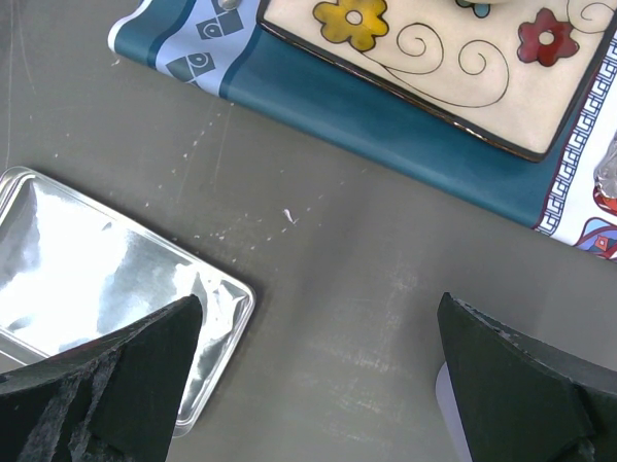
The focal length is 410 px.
Query: can u tell if the flowered plate @ (x=502, y=71) is left or right of gripper
Result: right
Query: I'd like the distance from the camera to the flowered plate @ (x=502, y=71). In mm, please. Digits only.
Result: 265
